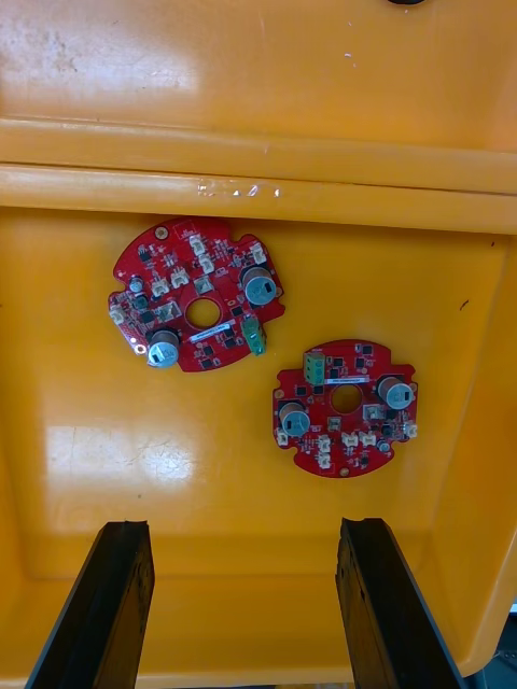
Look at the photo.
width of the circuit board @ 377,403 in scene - 8.9 cm
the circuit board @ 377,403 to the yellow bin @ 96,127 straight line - 21.1 cm
